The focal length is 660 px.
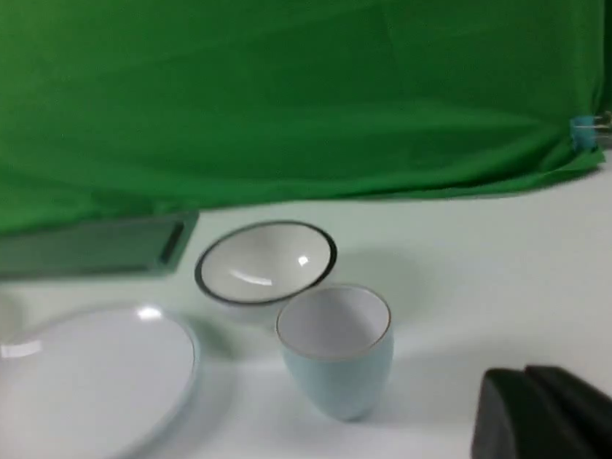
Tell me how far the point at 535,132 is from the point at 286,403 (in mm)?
352

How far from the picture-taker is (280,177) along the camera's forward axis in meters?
0.675

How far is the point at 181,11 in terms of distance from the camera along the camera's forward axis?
0.597m

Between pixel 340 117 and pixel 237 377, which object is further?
pixel 340 117

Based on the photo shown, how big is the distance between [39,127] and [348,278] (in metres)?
0.361

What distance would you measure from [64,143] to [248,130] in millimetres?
196

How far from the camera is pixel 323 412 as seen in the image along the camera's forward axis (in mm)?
440

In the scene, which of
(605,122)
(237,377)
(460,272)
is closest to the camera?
(237,377)

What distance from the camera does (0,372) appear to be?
1.656 ft

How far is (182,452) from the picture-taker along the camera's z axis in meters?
0.432

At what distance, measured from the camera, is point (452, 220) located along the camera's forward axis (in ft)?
1.992

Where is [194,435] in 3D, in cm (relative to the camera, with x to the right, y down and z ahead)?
(-7.5, 14.0, 44.3)

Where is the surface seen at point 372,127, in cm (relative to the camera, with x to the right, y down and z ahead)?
(6.3, -9.7, 63.6)

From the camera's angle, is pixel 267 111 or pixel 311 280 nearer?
pixel 311 280

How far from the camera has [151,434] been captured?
1.397 feet

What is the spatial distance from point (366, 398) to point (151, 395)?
0.159 meters

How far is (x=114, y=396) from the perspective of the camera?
47.8cm

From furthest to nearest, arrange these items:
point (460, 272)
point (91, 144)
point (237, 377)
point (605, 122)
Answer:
point (91, 144), point (605, 122), point (460, 272), point (237, 377)

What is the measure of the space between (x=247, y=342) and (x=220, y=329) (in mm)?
30

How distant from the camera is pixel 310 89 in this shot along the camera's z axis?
0.623 meters

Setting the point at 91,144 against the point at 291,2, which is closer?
the point at 291,2

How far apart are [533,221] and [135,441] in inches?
14.81

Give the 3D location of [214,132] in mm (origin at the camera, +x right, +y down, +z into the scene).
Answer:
(-91, -97, 656)
